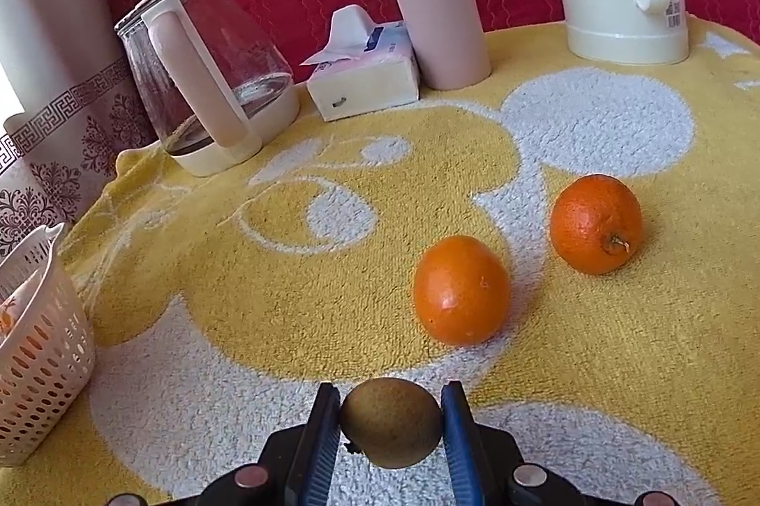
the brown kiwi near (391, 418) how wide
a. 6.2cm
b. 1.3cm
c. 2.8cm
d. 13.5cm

c. 2.8cm

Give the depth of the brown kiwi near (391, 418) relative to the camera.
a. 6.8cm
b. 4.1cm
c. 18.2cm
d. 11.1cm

d. 11.1cm

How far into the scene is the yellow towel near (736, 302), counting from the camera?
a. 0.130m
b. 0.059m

a. 0.130m

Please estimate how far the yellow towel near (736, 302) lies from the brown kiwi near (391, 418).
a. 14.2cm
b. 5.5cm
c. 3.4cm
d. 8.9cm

a. 14.2cm

